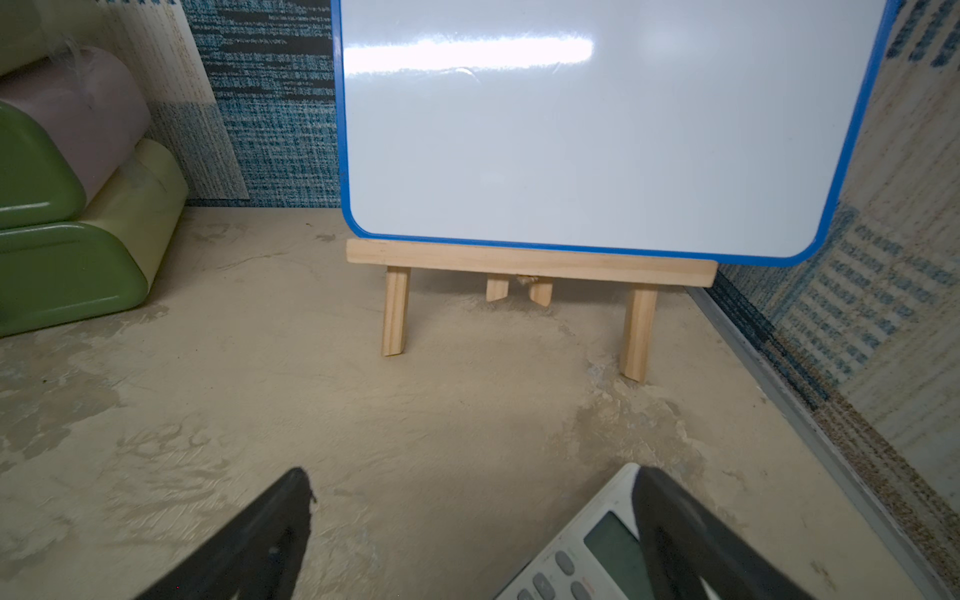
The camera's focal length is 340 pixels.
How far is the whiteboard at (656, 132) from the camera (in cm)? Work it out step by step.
Physical size ≈ 30.0 cm
Edge pixels: (338, 132), (856, 132)
Size in pixels = 856 − 338 = 518 px
Depth = focal length × physical size ÷ size in pixels = 340 × 30.0 ÷ 518 = 19.7 cm
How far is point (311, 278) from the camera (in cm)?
32.7
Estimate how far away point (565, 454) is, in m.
0.208
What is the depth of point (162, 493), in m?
0.185
